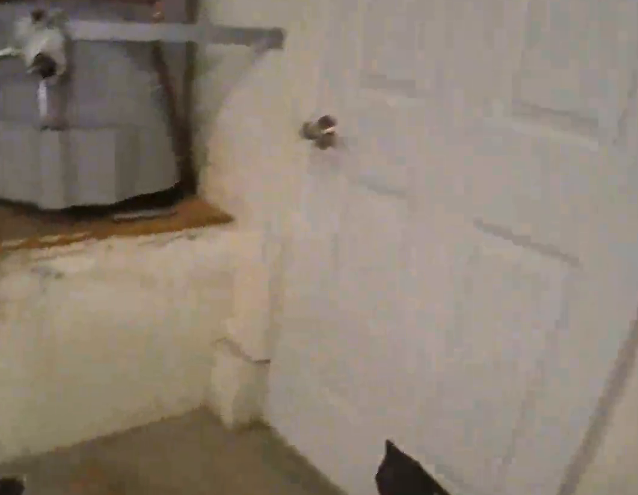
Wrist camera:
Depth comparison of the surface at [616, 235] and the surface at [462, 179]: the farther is the surface at [462, 179].
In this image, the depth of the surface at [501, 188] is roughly 106 centimetres.
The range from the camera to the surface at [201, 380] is 168 centimetres.
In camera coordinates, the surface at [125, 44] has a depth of 133 centimetres.
